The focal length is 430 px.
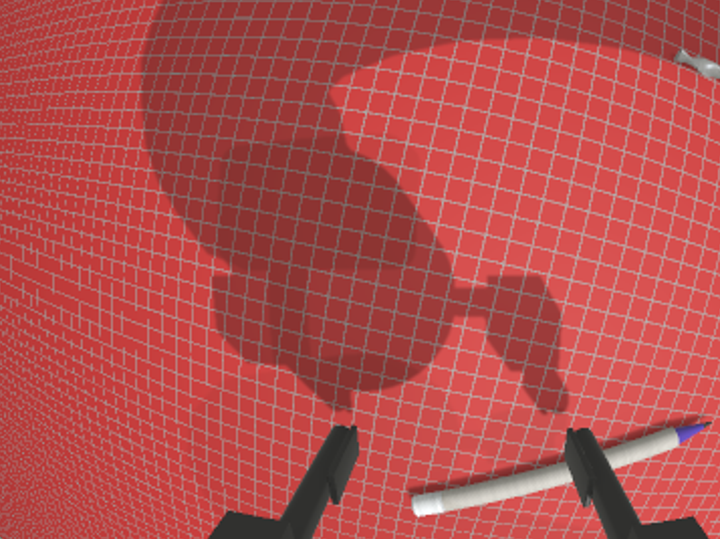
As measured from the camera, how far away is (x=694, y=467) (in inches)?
5.72

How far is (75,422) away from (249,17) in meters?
0.26

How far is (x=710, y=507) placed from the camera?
0.474 ft

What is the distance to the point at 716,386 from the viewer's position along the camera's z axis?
0.14 m

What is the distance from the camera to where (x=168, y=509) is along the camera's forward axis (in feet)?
0.72

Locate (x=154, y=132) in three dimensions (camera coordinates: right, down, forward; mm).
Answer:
(-103, -66, 187)

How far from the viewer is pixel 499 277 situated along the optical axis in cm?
15.8

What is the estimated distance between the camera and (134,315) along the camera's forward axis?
0.20m

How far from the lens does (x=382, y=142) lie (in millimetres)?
163

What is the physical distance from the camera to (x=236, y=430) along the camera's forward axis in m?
0.20

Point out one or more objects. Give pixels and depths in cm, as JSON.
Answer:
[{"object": "pen", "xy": [547, 473], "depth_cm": 15.6}]

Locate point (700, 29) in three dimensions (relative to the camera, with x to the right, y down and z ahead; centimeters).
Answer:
(14.1, -11.2, 12.3)
